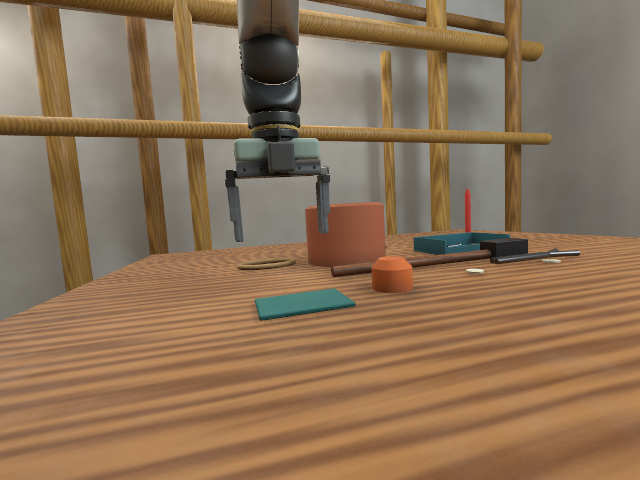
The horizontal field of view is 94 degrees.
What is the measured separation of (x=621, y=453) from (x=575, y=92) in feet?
9.270

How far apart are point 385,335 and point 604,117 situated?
2626mm

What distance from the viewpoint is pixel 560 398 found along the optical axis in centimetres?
17.8

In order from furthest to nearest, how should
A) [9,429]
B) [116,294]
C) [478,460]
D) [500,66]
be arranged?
[500,66]
[116,294]
[9,429]
[478,460]

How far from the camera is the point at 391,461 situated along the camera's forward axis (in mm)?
140

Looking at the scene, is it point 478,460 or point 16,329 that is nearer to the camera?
point 478,460

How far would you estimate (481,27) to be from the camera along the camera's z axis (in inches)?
80.10

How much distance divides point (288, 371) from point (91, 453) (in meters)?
0.120

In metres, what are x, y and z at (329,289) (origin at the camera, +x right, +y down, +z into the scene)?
(0.014, 0.074, 0.441)

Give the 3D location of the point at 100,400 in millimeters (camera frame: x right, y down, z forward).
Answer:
(-151, 110, 203)

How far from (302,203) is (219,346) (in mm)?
1800

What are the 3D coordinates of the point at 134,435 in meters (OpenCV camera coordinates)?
(-0.105, 0.111, 0.168)

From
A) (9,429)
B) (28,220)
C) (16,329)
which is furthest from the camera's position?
(28,220)

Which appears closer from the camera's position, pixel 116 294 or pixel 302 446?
pixel 302 446

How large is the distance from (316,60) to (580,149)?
1961mm

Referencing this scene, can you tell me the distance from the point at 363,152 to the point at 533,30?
1733mm

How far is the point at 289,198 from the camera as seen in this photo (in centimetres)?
201.6

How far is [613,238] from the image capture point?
85.6 centimetres

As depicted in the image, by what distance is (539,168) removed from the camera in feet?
7.839

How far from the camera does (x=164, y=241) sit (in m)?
1.587

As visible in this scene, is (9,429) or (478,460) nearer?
(478,460)

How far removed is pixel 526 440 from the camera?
14.8cm

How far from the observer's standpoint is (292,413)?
0.178 meters
